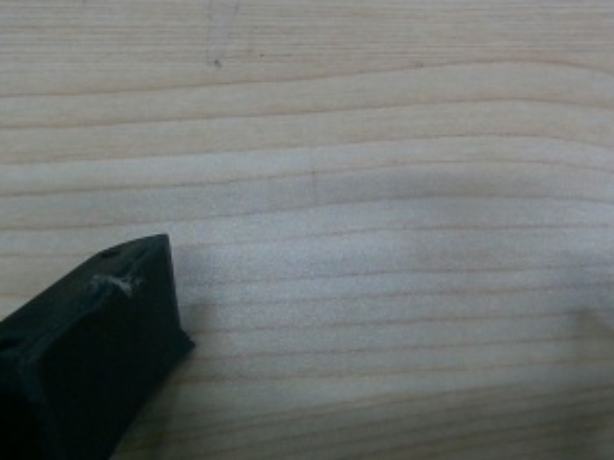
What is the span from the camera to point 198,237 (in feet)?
0.371

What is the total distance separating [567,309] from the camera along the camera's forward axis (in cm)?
9.5

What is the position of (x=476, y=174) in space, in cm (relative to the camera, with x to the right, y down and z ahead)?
(4.2, -1.4, 11.2)

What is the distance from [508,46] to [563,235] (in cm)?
6.0

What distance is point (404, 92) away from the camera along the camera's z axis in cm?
12.6

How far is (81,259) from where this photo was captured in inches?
4.49

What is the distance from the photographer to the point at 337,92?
0.419 ft

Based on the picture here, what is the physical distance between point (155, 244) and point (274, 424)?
0.137 ft

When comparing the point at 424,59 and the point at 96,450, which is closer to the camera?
the point at 96,450

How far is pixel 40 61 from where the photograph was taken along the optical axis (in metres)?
0.143

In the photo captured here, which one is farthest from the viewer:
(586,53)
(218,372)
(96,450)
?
(586,53)

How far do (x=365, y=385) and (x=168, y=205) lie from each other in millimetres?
63

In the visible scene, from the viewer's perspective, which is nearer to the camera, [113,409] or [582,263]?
[113,409]

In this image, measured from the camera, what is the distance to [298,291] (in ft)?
0.342

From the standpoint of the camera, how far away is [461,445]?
3.41 inches

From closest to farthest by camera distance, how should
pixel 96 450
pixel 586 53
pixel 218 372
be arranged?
pixel 96 450 → pixel 218 372 → pixel 586 53

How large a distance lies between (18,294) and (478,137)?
114 mm

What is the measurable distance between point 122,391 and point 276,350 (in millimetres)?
35

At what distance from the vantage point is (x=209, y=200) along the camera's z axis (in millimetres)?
117

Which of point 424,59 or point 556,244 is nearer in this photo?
point 556,244

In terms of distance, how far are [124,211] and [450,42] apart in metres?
0.099

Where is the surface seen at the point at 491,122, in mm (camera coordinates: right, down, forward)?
(48, -28, 118)

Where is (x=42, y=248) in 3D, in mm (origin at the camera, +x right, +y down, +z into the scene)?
(-61, 4, 116)
